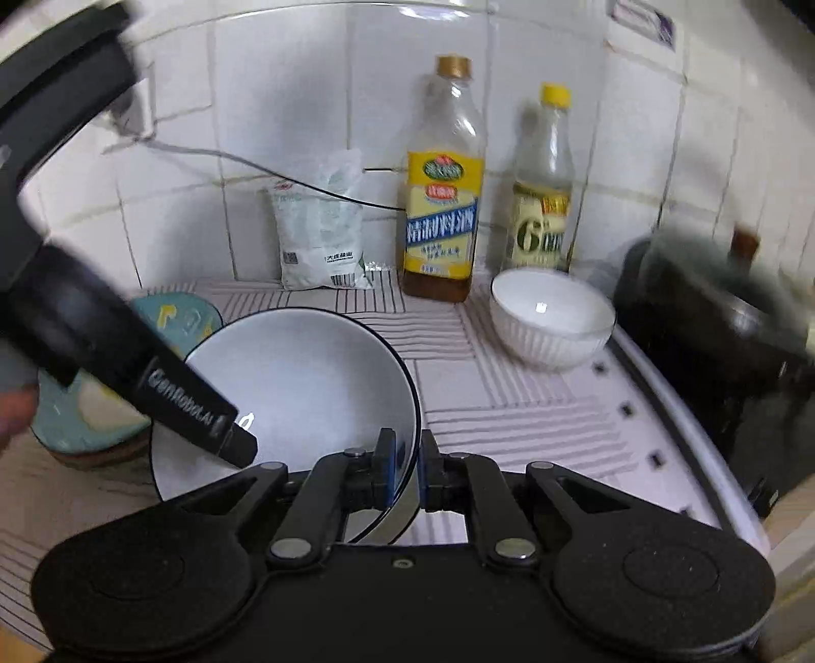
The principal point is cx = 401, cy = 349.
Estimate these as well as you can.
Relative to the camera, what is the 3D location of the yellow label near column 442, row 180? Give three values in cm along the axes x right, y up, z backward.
(3.8, 16.2, -33.6)
